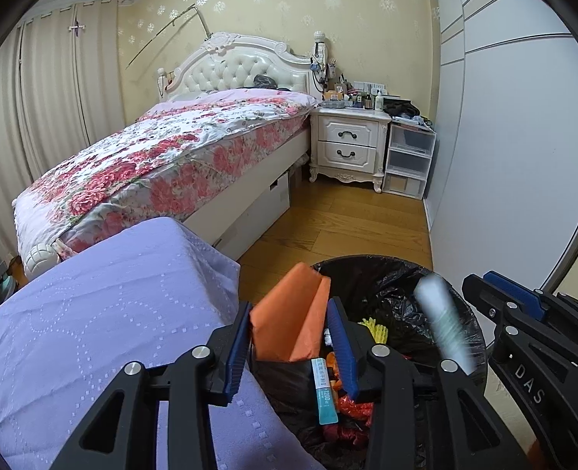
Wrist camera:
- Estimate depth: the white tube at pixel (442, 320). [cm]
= 24.0
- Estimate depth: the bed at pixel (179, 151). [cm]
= 62.0
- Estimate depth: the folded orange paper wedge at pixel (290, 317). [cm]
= 10.7
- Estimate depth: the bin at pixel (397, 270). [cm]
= 30.1
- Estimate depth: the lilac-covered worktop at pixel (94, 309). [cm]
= 16.3
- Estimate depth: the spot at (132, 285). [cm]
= 18.7
